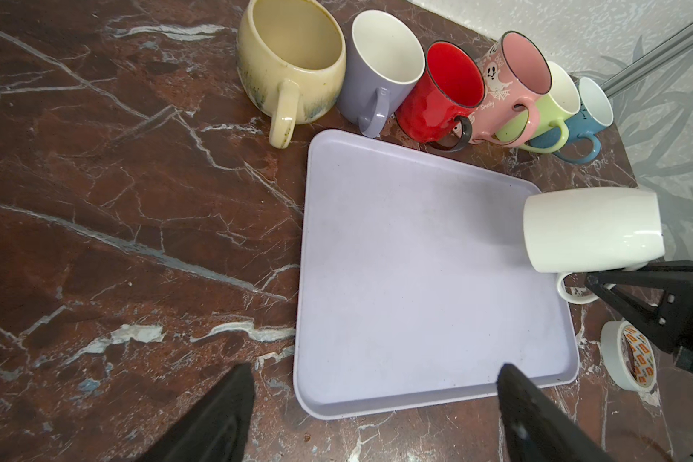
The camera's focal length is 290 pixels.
Explaining to a person looking back at the camera: is the red mug at pixel (431, 104) on their left or right relative to the white mug at pixel (590, 233)?
Answer:
right
To tow the white mug at pixel (590, 233) farther from the lilac mug at pixel (366, 91), which way should the robot drag it, right or left?
Answer:
right
Which side of the pink mug at pixel (500, 91), left or right, should a spoon go if it must sit between the pink mug at pixel (500, 91) and the cream mug at pixel (281, 83) in the picture?
Answer:
left
One person says the cream mug at pixel (281, 83) is left of the red mug at pixel (431, 104) in the camera view; another says right. Which word did the correct person use: right or left?
Answer:
left
